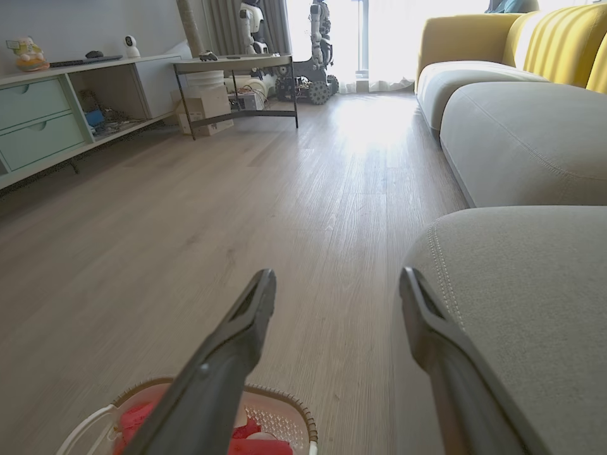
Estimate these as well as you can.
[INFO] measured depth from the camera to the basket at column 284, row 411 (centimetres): 43.0
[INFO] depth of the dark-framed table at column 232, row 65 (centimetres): 208.5
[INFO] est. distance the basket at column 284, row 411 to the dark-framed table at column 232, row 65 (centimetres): 214.6
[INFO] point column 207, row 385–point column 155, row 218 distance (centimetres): 136.2
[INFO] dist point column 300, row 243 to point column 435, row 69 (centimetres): 178.2
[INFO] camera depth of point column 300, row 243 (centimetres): 104.5
